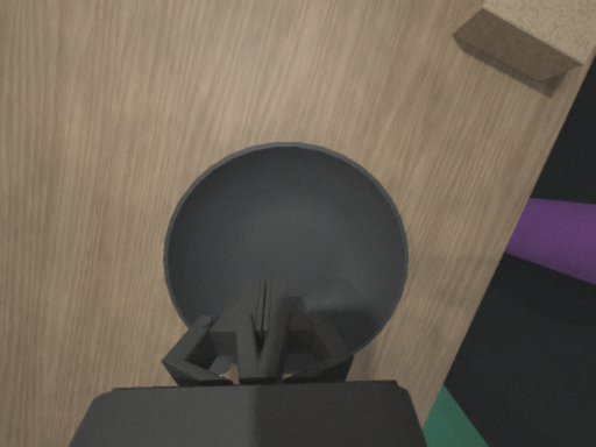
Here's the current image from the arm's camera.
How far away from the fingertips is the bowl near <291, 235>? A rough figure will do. 3 inches
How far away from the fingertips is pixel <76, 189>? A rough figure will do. 7 inches
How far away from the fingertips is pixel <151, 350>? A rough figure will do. 7 inches
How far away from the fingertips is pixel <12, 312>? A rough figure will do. 10 inches
